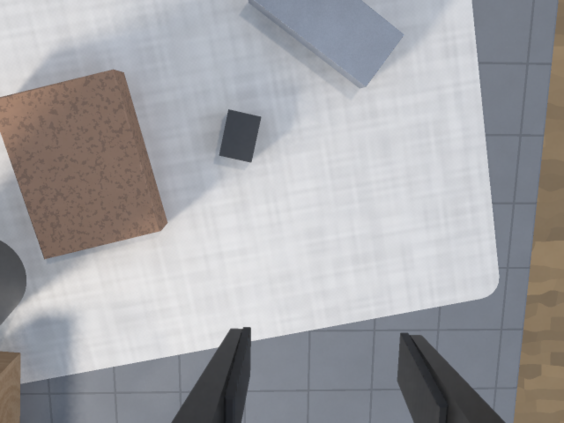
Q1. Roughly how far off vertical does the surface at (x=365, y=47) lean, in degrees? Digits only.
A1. 90

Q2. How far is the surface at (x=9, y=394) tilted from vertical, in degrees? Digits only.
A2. 0

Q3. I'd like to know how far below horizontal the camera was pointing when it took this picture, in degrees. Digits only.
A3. 79

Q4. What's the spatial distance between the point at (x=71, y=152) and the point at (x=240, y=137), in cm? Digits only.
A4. 10

